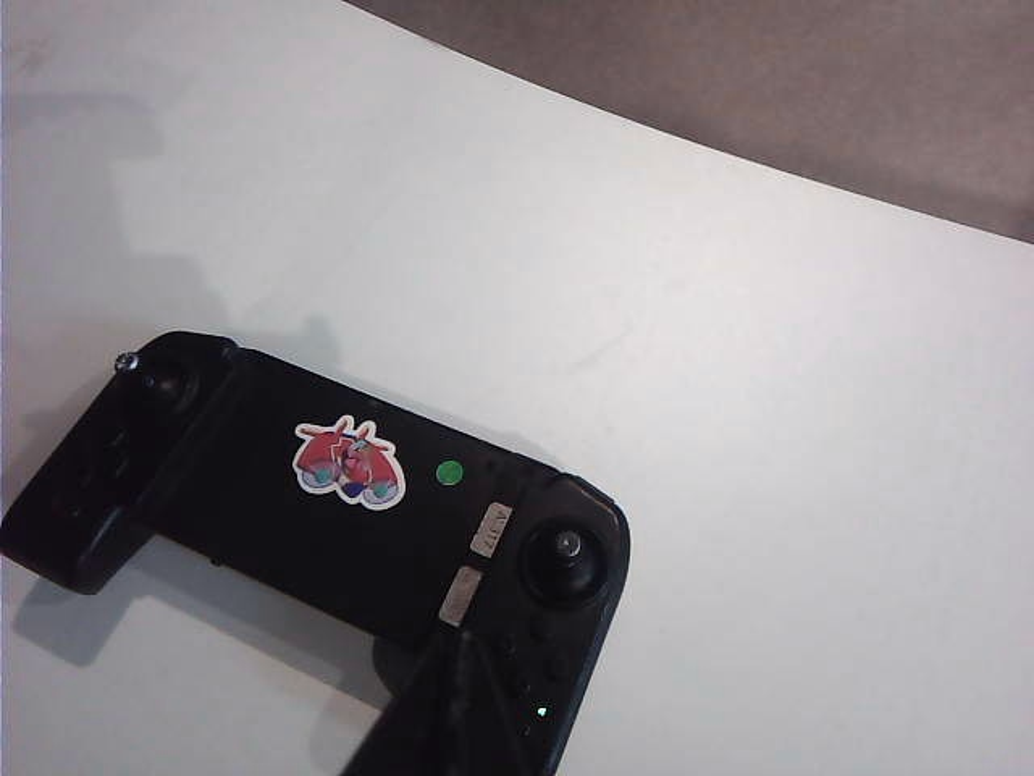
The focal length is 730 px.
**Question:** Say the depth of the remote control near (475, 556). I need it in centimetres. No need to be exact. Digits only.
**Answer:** 25

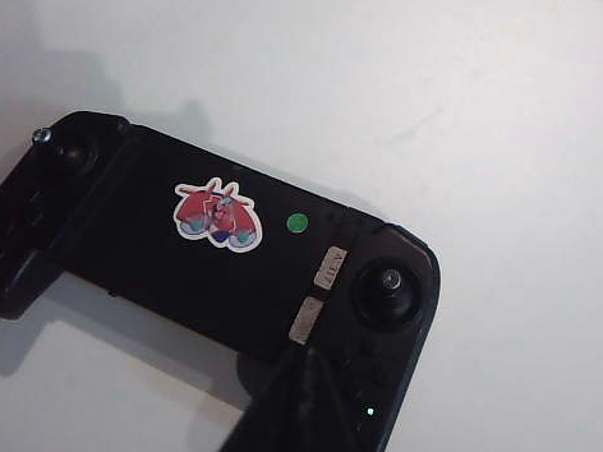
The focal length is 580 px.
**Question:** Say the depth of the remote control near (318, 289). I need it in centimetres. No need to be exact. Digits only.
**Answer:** 25

